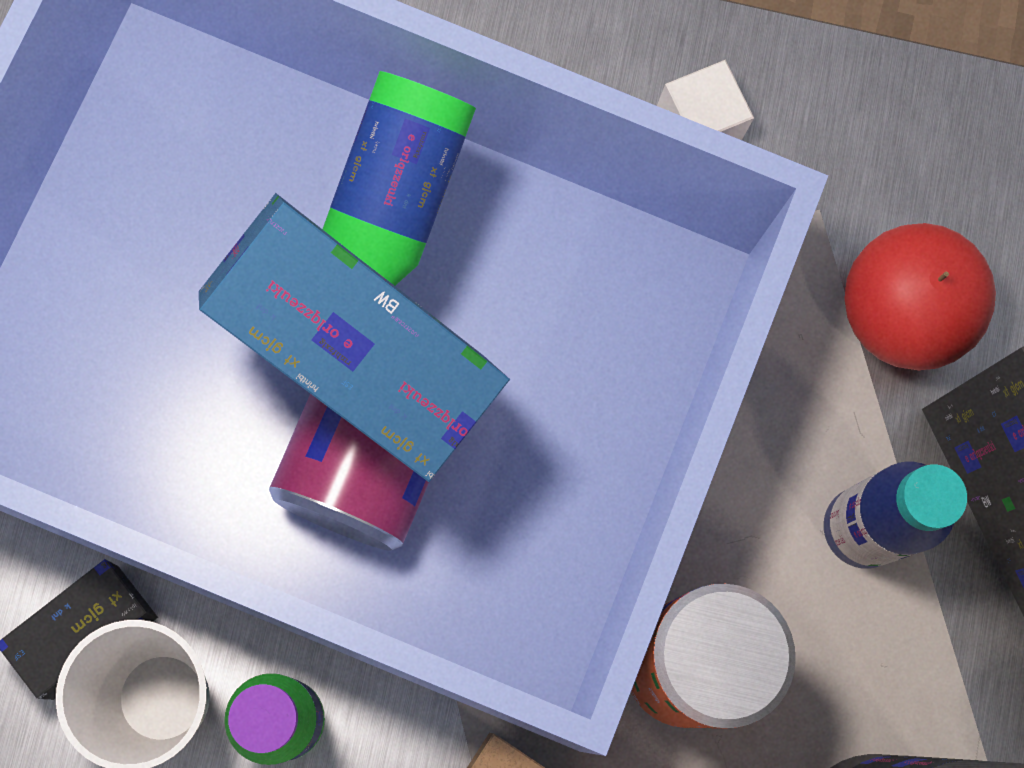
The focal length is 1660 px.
**Camera-to-block @ (709, 100) range?**
90.8 centimeters

**Need depth of the bottle @ (894, 514) from the camera.**
79.7 centimeters

**Depth to the box @ (70, 624), please.**
82.8 centimeters

**What is the direct line distance between point (190, 516) and the can @ (716, 660)?**
29.5 centimeters

**Range to the can @ (716, 660)?**
76.2 centimeters

**Taking depth into account, what's the distance between the bottle @ (894, 514) and point (672, 386)?**
16.0 centimeters

**Could you work out the distance between the block @ (709, 100) and the box @ (70, 624)?**
43.6 centimeters

**Tell me the distance from the camera to point (591, 612).**
88.2 centimeters

